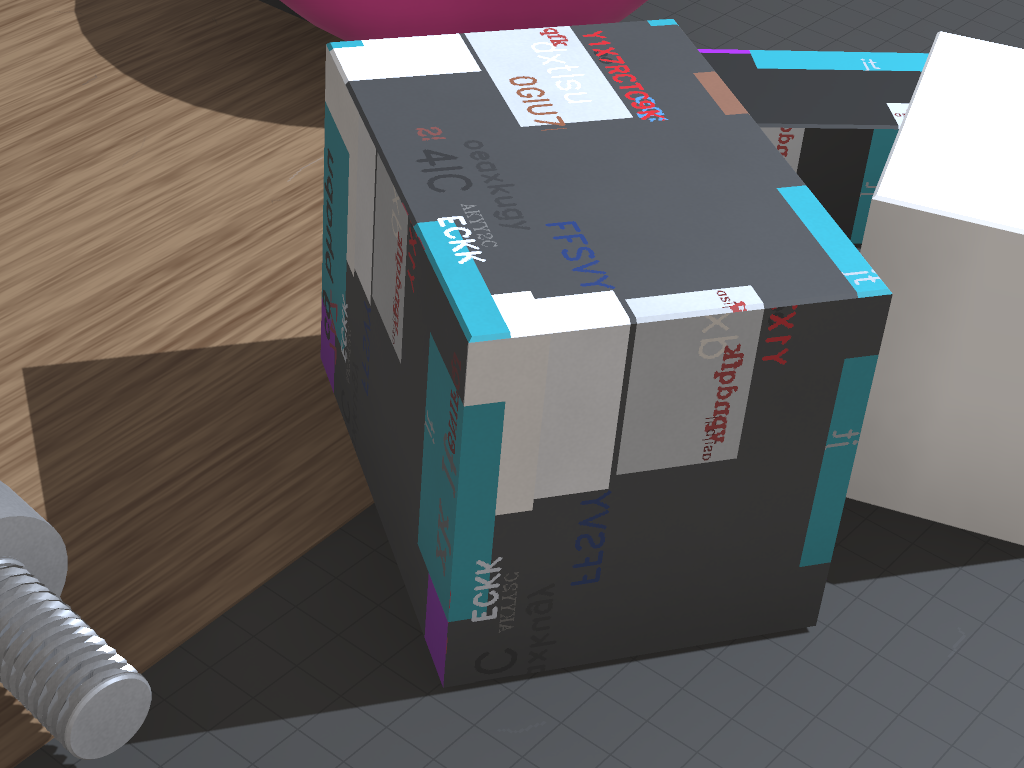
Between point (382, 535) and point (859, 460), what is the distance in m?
0.115

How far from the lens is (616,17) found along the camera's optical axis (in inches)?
23.74

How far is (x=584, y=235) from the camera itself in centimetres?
37.8

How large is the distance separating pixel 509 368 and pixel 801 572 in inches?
3.77

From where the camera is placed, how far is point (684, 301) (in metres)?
0.362

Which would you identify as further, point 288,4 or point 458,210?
point 288,4

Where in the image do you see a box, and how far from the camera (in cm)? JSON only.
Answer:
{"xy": [586, 343], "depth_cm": 35.5}

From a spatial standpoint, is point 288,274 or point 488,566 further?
point 288,274

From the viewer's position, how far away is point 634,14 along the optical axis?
2.196 ft

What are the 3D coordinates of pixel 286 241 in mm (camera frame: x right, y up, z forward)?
(-63, 40, 534)

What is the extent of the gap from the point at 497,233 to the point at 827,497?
0.296 ft

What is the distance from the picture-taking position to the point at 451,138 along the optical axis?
0.405 metres

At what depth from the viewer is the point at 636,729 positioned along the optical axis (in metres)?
0.397

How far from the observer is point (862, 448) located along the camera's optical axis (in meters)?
0.452

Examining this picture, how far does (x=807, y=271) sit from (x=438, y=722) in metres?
0.119

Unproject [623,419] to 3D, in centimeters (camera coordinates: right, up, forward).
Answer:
(2.2, -0.7, 36.9)

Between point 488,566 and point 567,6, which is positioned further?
point 567,6

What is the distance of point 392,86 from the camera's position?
0.422 metres
